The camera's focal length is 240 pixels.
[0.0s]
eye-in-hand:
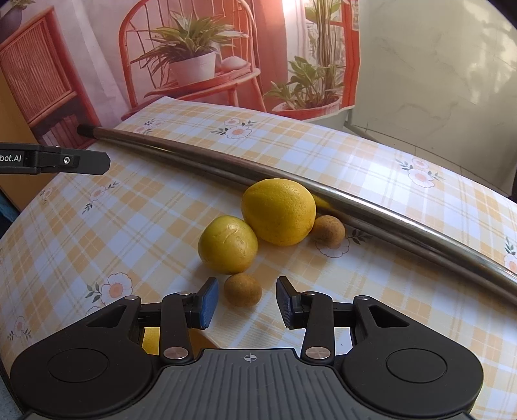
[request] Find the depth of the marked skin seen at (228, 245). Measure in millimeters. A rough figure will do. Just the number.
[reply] 174
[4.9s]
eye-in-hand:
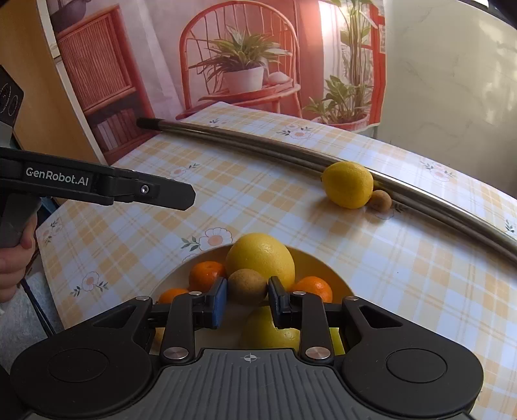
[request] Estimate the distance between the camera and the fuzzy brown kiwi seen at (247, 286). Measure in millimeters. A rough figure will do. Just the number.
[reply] 133
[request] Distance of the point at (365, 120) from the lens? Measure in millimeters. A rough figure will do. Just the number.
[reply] 964
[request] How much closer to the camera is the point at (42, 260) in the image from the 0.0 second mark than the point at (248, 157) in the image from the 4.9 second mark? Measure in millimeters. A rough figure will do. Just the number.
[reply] 144
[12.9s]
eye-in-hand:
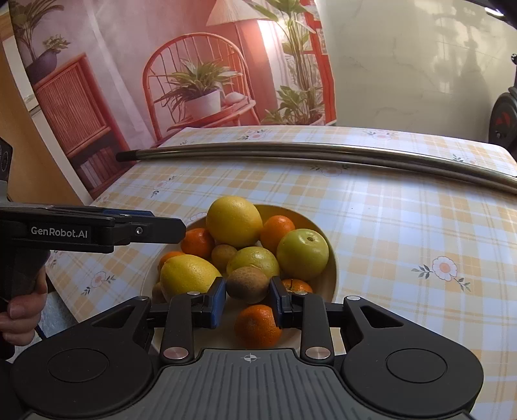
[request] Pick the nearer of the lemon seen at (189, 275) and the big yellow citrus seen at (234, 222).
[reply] lemon
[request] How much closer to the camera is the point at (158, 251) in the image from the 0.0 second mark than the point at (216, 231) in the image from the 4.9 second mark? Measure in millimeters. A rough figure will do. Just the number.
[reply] 59
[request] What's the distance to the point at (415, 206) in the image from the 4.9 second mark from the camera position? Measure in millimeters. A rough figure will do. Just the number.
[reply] 248
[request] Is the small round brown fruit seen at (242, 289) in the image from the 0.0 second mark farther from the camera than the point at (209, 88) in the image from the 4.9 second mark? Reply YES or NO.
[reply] NO
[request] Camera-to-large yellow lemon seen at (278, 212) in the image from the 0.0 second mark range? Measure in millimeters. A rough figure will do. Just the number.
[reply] 179
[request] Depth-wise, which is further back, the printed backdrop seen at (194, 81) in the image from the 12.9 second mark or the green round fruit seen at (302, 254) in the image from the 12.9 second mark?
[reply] printed backdrop
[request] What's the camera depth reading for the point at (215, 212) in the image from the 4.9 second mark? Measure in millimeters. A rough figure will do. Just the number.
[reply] 309
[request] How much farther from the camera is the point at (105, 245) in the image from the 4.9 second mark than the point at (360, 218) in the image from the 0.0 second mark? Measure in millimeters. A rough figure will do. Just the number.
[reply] 104
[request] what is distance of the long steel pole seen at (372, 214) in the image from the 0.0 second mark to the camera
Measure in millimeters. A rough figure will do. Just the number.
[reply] 188
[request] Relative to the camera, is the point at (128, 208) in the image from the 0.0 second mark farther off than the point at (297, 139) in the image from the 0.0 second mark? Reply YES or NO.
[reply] NO
